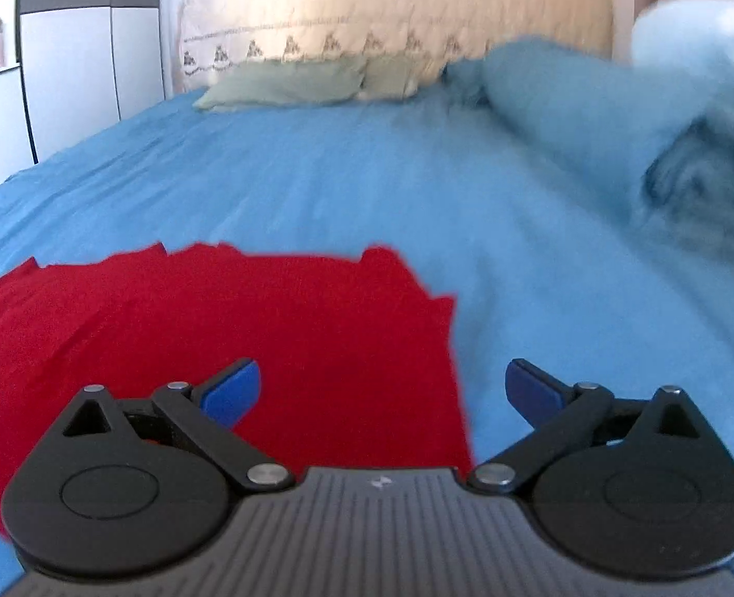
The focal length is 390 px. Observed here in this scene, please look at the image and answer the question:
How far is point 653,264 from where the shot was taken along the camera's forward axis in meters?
0.298

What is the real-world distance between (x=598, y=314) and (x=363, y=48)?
4.360 feet

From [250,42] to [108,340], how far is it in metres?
1.424

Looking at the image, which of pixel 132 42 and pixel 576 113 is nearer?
pixel 576 113

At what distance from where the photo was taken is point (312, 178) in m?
0.441

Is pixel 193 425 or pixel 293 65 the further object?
pixel 293 65

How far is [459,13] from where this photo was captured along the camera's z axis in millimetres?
1105

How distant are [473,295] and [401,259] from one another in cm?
6.4

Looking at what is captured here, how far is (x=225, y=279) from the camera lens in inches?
10.92

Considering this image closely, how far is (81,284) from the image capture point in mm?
270

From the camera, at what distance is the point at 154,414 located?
0.265ft

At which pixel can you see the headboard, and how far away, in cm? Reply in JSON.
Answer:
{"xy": [400, 18], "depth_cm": 112.8}

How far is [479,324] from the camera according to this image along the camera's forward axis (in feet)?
0.806

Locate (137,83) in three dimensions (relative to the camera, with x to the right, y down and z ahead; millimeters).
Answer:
(-992, -895, 1236)

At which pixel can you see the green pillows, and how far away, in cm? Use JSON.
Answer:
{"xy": [291, 83], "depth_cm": 92.5}

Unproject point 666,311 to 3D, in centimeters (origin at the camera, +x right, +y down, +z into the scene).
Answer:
(24.8, 1.4, 25.0)

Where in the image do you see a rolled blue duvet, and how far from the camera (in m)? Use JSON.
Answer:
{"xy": [608, 107], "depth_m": 0.376}

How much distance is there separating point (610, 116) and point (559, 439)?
476 millimetres

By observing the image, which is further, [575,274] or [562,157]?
[562,157]

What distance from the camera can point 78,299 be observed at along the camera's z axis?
0.834 ft
